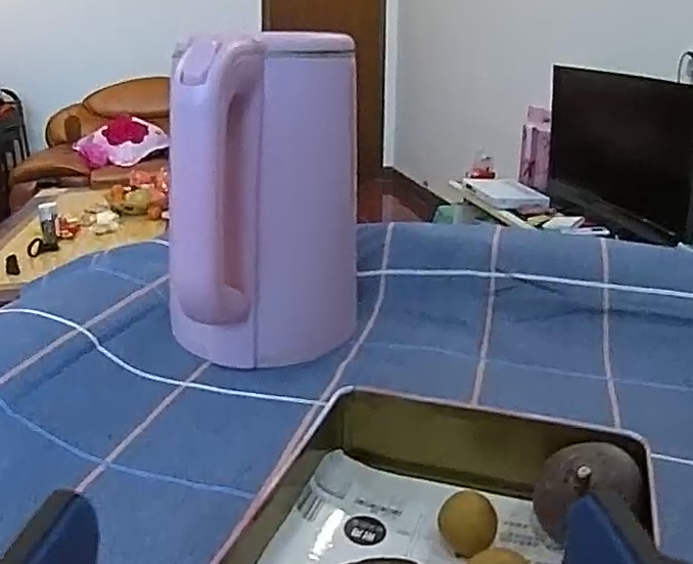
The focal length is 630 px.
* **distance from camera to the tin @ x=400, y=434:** 29.7 centimetres
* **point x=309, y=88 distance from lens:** 36.2 centimetres
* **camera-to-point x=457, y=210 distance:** 256.5 centimetres
